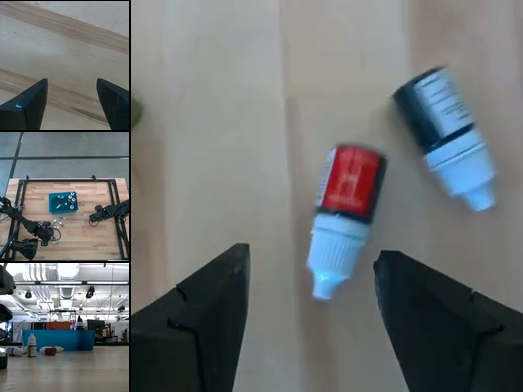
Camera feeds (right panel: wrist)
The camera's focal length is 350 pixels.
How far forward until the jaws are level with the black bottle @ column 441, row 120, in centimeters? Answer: 2.0
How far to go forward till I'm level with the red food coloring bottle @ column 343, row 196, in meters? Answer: 0.010
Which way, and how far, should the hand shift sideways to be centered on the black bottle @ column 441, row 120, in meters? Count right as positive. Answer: 0.042
